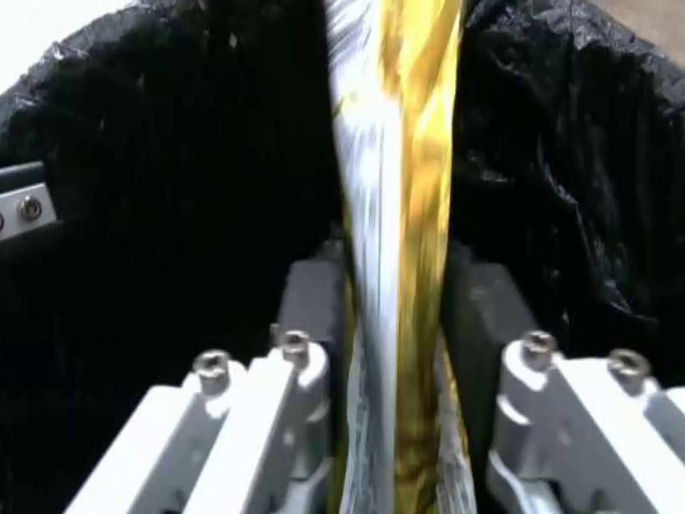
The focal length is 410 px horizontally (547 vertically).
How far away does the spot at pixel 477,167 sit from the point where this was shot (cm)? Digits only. 16.7
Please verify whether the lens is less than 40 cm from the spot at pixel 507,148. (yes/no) Yes.
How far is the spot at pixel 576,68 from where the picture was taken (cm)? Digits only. 13.4
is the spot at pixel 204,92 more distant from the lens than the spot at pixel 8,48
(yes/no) No.
